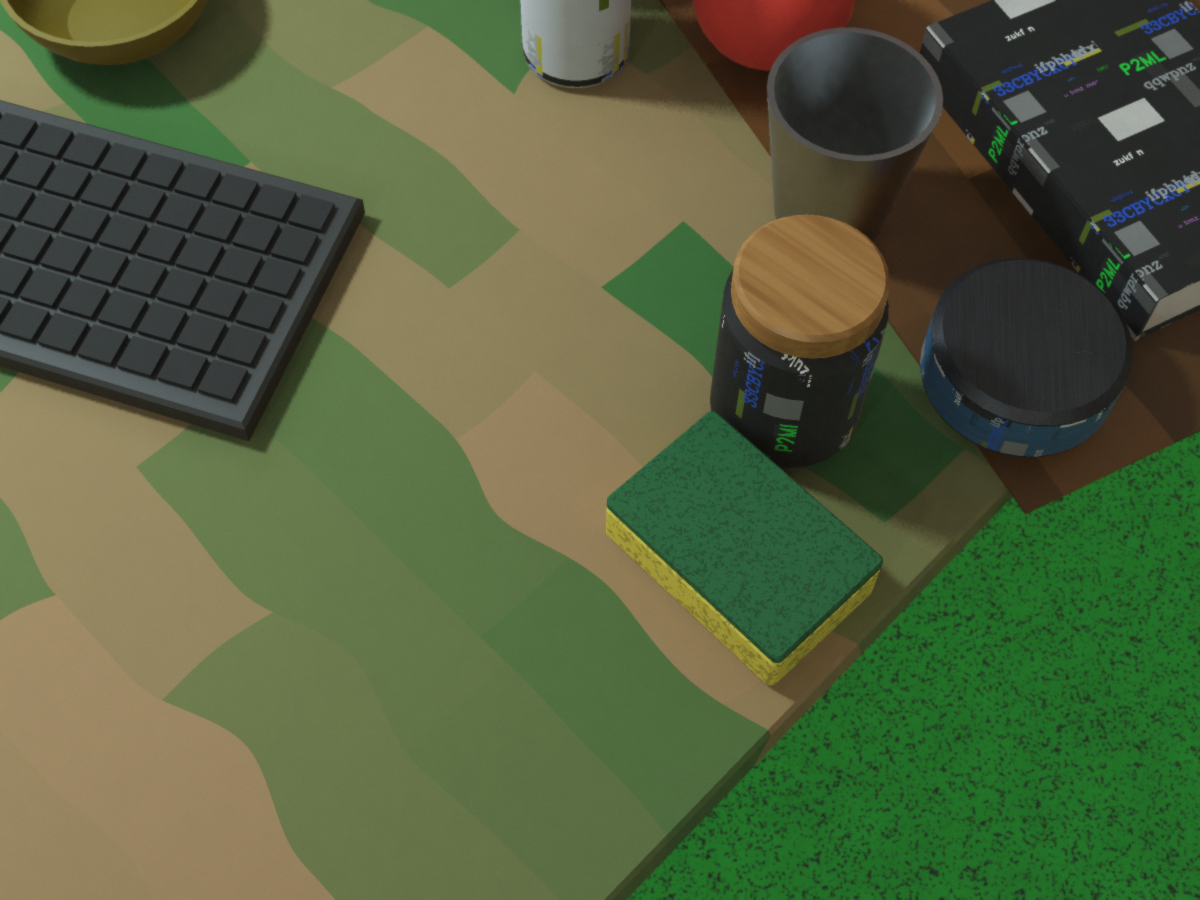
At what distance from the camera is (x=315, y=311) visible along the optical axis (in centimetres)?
72.1

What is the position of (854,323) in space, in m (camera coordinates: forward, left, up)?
(0.600, -0.096, 0.047)

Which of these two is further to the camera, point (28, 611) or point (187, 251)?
point (187, 251)

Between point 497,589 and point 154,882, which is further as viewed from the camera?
point 497,589

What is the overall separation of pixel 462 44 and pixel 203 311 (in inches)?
8.01

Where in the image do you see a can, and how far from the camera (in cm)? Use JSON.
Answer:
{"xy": [1025, 357], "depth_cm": 66.8}

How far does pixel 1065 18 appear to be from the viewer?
0.77 meters

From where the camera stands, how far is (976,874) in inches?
58.04

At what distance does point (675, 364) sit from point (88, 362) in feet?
0.84

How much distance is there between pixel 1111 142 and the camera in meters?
0.73

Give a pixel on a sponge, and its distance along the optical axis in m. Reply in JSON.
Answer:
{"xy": [742, 546], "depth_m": 0.631}

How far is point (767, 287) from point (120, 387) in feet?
0.93

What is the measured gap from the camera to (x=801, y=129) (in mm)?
734

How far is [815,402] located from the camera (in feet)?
2.07

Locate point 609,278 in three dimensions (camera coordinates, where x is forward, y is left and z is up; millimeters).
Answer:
(732, -4, 79)

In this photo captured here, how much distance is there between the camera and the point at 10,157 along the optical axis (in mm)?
742

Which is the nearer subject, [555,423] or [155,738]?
[155,738]

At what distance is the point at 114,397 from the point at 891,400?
0.34 metres

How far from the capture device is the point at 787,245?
0.62 m
